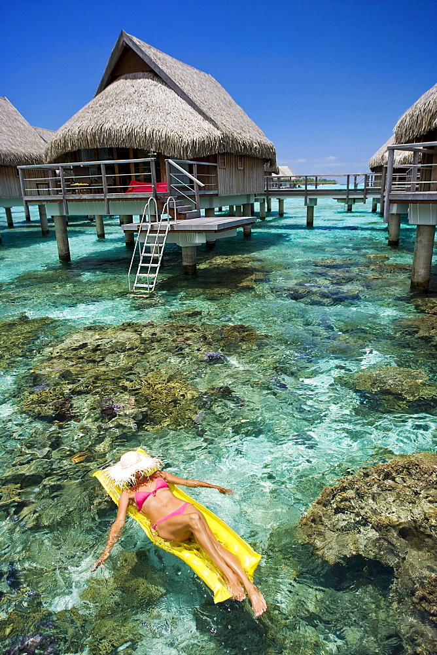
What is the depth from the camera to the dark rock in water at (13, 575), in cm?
365.8
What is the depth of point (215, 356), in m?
7.82
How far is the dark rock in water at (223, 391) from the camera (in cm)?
662.5
